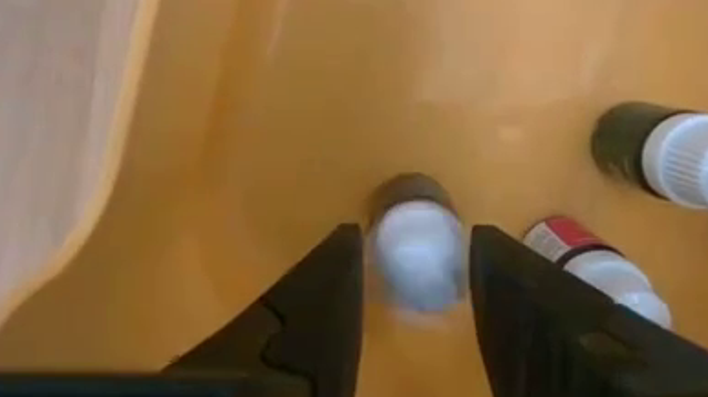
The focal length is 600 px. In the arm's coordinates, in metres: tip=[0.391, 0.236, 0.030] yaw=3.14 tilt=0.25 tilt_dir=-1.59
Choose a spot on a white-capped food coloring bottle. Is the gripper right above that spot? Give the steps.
White-capped food coloring bottle: at (410, 242)
Where the gripper would land: (415, 266)
Gap right in the image ≈ -0.002 m
Gap up in the image ≈ 0.006 m
Image right, in the arm's axes = (cos(yaw), sin(yaw)) = (cos(3.14), sin(3.14)) = (-1.000, 0.002)
Image up, in the arm's axes = (-sin(yaw), cos(yaw)) = (-0.002, -1.000)
Move = gap right × image right + gap up × image up = -0.002 × (-1.000, 0.002) + 0.006 × (-0.002, -1.000) = (0.002, -0.006) m
New position = tip + move = (0.391, 0.236) + (0.002, -0.006) = (0.393, 0.230) m
Length of the move = √(0.002² + (-0.006)²) = 0.006 m
Lined up (within 0.02 m)? 0.006 < 0.02, so yes
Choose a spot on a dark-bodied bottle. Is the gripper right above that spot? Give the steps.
Dark-bodied bottle: at (685, 160)
Where the gripper would land: (415, 266)
Gap right in the image ≈ 0.048 m
Gap up in the image ≈ 0.019 m
Image right, in the arm's axes = (cos(yaw), sin(yaw)) = (cos(3.14), sin(3.14)) = (-1.000, 0.002)
Image up, in the arm's axes = (-sin(yaw), cos(yaw)) = (-0.002, -1.000)
Move = gap right × image right + gap up × image up = 0.048 × (-1.000, 0.002) + 0.019 × (-0.002, -1.000) = (-0.048, -0.019) m
New position = tip + move = (0.391, 0.236) + (-0.048, -0.019) = (0.343, 0.217) m
Length of the move = √((-0.048)² + (-0.019)²) = 0.052 m
Lined up (within 0.02 m)? 0.052 ≥ 0.02, so no
